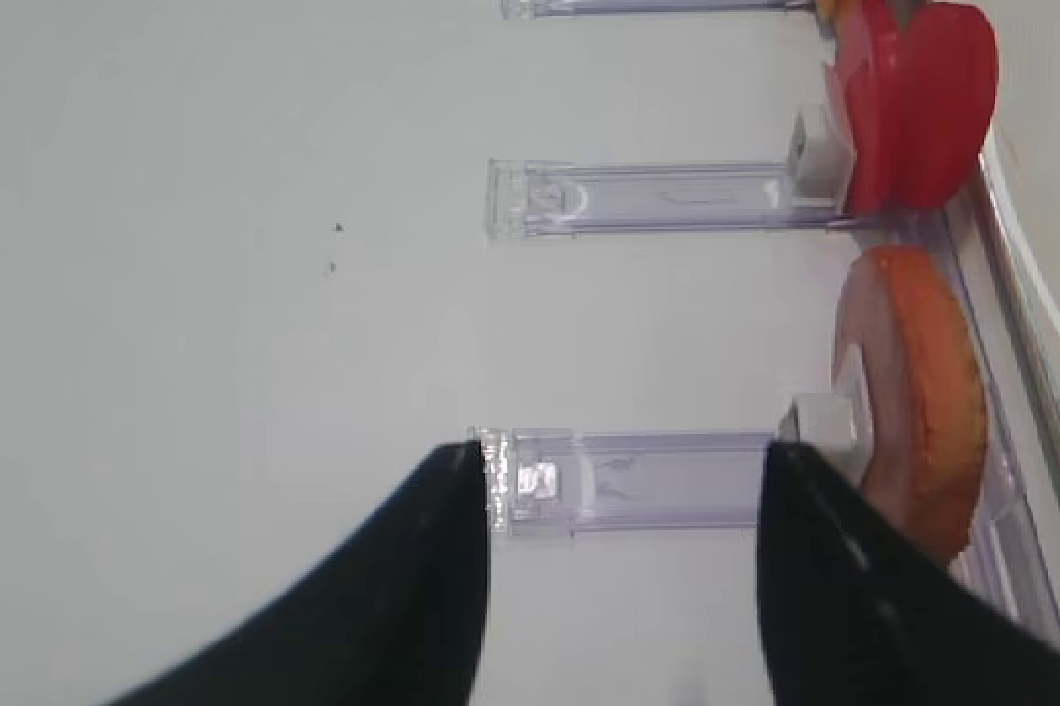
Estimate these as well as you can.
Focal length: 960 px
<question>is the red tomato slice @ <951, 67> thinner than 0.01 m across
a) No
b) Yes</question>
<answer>a</answer>
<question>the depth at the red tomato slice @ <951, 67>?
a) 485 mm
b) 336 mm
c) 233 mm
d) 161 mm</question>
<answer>b</answer>
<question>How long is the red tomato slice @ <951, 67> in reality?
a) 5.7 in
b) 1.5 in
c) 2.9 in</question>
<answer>c</answer>
